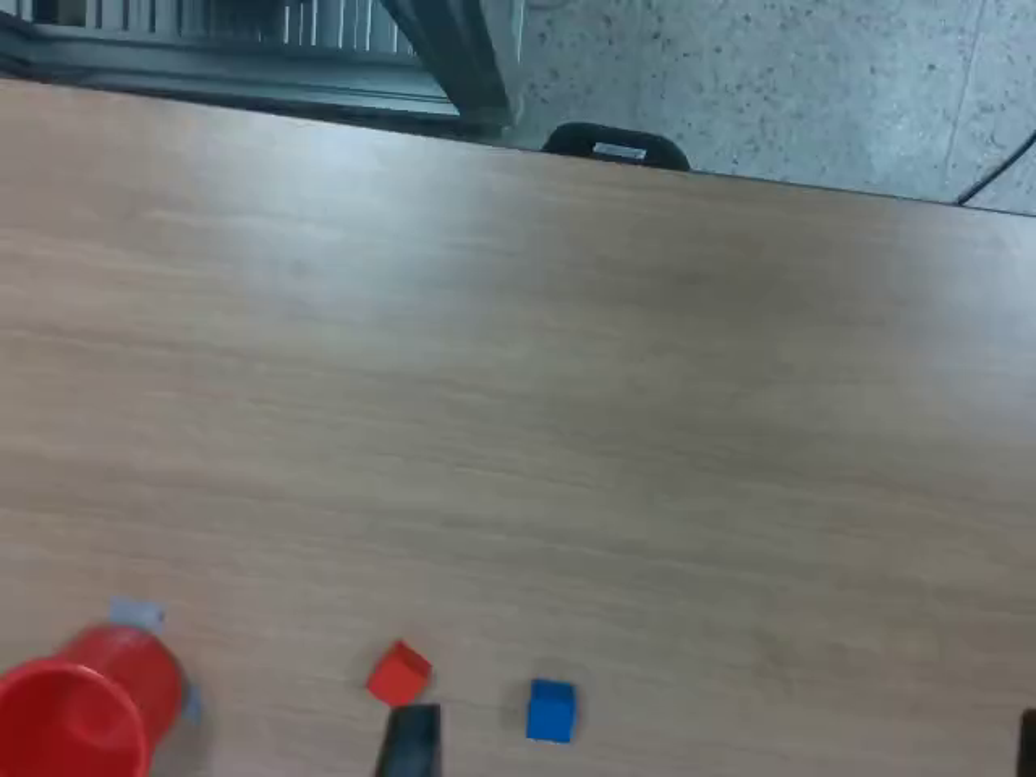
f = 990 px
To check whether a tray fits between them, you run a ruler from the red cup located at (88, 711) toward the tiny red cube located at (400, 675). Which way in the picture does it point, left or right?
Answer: Right.
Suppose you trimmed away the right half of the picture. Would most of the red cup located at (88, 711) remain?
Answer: Yes.
